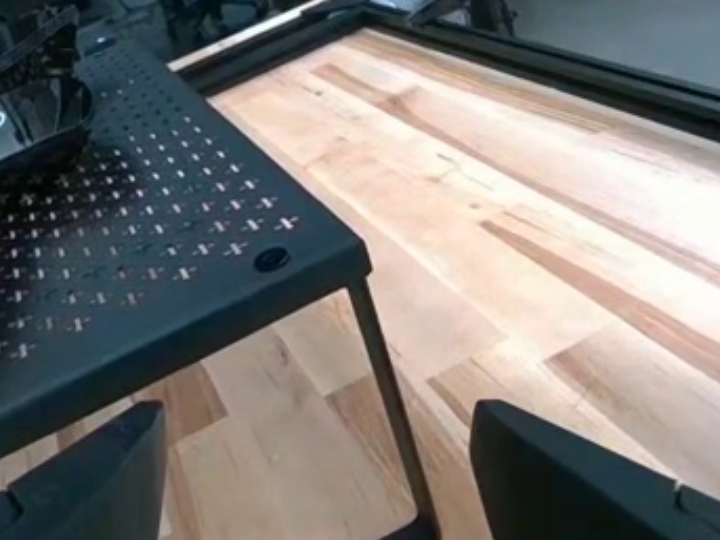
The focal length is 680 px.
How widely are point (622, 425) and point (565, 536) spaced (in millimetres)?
213

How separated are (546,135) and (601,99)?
0.171 ft

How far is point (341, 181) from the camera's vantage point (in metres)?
0.49

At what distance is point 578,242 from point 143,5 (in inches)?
145.11

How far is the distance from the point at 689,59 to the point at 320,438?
259.7 centimetres

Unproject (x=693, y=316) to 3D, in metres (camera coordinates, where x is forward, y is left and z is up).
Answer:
(0.318, -0.144, -0.021)

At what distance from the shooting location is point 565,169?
44.0cm

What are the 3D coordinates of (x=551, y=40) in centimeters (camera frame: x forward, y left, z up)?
(294.5, -75.8, 92.6)

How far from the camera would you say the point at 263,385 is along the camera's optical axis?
336mm

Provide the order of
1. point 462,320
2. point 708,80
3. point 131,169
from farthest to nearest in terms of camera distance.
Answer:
point 708,80 → point 462,320 → point 131,169

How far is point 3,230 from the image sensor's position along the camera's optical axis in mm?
227

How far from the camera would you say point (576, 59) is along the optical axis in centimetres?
53.3

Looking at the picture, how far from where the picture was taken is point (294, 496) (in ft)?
0.91

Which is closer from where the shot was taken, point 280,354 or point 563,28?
point 280,354

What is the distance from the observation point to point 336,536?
0.26 m

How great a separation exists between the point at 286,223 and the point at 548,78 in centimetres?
40.7

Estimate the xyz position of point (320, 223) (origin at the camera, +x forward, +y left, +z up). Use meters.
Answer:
(0.185, 0.011, 0.012)

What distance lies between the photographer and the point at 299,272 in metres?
0.17

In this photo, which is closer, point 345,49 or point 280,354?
point 280,354

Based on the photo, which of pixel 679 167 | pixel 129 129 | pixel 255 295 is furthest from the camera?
pixel 679 167

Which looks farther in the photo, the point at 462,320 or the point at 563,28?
the point at 563,28

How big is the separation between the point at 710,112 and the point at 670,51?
242.3cm

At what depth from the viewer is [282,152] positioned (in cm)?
55.7
